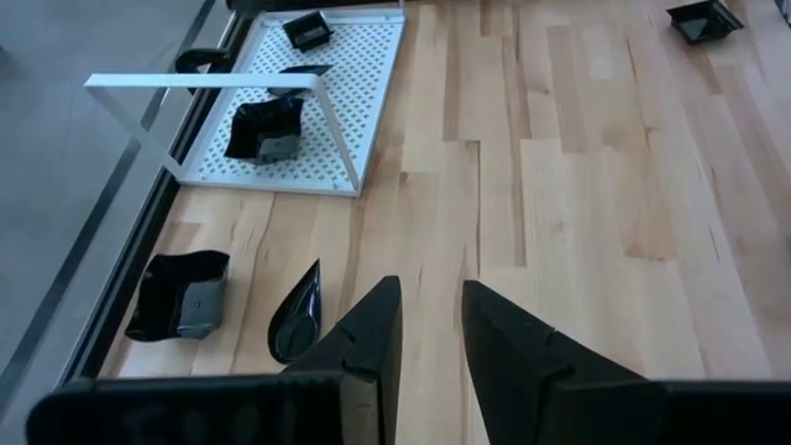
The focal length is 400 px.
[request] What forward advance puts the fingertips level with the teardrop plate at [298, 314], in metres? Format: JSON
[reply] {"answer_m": 0.224}
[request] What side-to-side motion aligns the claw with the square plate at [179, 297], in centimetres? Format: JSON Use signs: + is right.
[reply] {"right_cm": -23.5}
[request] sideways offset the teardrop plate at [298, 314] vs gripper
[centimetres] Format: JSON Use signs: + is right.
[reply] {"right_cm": -10.4}
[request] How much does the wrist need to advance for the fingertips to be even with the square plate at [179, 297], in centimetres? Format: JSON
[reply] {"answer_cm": 25.9}
